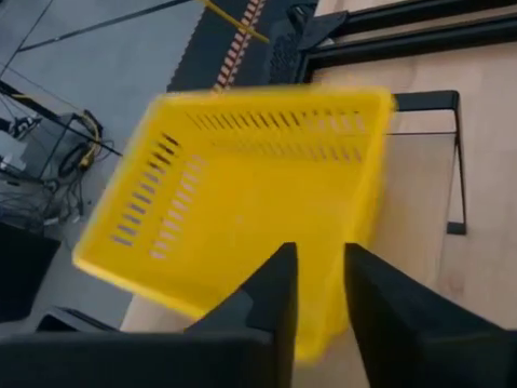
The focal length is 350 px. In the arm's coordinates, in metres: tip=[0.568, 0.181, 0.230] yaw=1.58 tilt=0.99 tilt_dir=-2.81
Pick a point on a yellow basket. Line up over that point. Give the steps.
Yellow basket: at (214, 177)
Spot straight below the gripper: (424, 354)
Offset right in the image ≈ -0.105 m
Offset up in the image ≈ 0.105 m
Image right, in the arm's axes = (cos(yaw), sin(yaw)) = (cos(1.58), sin(1.58)) = (-0.009, 1.000)
Image up, in the arm's axes = (-sin(yaw), cos(yaw)) = (-1.000, -0.009)
Move = offset right × image right + offset up × image up = -0.105 × (-0.009, 1.000) + 0.105 × (-1.000, -0.009) = (-0.104, -0.106) m
Goal = tip + move = (0.568, 0.181) + (-0.104, -0.106) = (0.464, 0.075) m
Distance to move = √((-0.104)² + (-0.106)²) = 0.148 m
Lined up to begin with (within 0.02 m)? 0.148 ≥ 0.02, so no
